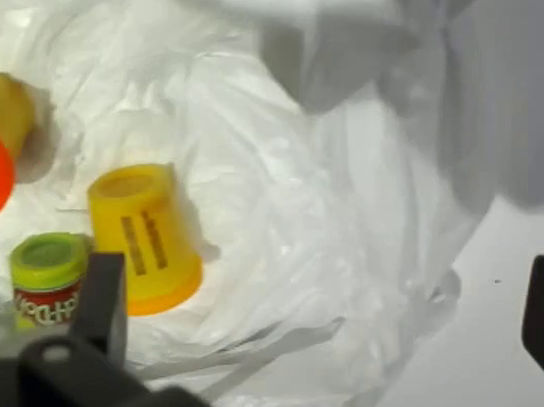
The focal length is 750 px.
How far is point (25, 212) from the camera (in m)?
0.366
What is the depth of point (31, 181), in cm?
35.4
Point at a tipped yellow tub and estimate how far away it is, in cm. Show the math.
Position in the image: (144, 239)
Opposite edges: (120, 167), (166, 310)
Apparent span = √((166 - 120)² + (310 - 167)²) = 150 px
Real span ≈ 6.8 cm
Distance = focal length × real span / apparent span = 750 × 6.8 / 150 = 34.0 cm
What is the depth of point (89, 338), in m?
0.125
